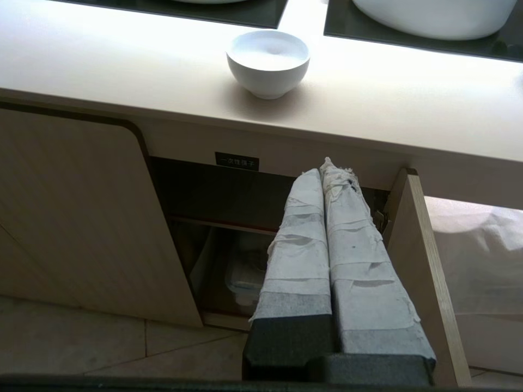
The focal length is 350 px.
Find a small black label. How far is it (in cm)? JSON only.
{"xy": [227, 159], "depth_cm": 54.5}
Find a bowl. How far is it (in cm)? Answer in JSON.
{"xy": [266, 53], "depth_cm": 52.3}
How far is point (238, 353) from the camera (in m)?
1.167
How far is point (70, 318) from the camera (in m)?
1.207
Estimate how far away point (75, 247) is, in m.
0.819
